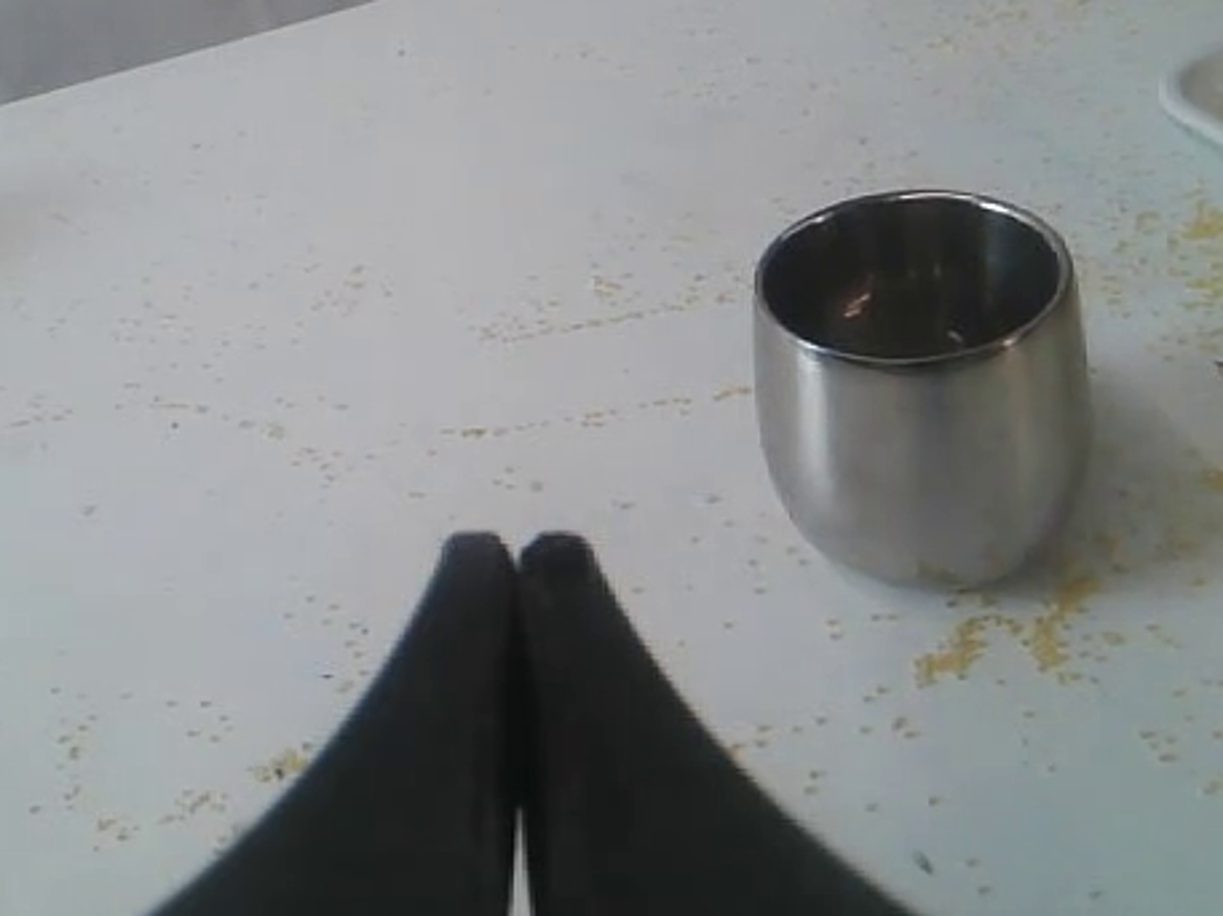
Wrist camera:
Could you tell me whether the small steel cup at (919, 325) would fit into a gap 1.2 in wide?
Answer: no
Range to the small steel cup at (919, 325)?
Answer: 12.8 in
